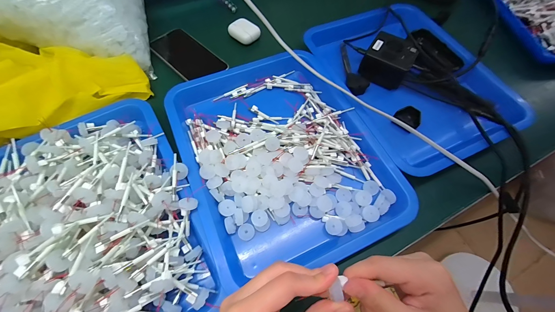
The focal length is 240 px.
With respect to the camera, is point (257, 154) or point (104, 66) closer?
point (257, 154)

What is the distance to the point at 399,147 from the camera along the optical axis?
1.261ft

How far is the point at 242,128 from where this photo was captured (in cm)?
36.9

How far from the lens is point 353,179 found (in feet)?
1.13

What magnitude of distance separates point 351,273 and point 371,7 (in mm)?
549

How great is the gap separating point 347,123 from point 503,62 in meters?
0.46

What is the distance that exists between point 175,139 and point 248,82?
0.16 m

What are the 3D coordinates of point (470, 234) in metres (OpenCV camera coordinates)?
(0.839, 0.342, 1.041)

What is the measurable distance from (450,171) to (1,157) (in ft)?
1.99

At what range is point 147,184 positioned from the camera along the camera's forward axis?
11.43 inches

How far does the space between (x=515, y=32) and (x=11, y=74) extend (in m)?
0.89

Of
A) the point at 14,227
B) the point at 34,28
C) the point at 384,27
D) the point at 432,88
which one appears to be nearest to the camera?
the point at 14,227

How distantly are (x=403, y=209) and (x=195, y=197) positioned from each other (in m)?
0.26

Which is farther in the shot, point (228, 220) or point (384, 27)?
point (384, 27)

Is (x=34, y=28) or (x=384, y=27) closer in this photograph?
(x=34, y=28)

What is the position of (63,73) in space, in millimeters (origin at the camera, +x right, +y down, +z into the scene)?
(-312, -121, 349)

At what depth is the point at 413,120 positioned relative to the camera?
15.42 inches

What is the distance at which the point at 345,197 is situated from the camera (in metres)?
0.33

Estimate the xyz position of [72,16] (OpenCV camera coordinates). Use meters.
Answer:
(-0.300, -0.204, 0.349)

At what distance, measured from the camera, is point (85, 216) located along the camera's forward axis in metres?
0.24

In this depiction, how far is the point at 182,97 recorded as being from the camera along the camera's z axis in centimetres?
37.8

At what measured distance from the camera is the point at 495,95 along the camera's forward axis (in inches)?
16.14

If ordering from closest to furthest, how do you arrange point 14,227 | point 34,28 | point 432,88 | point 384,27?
point 14,227 → point 34,28 → point 432,88 → point 384,27
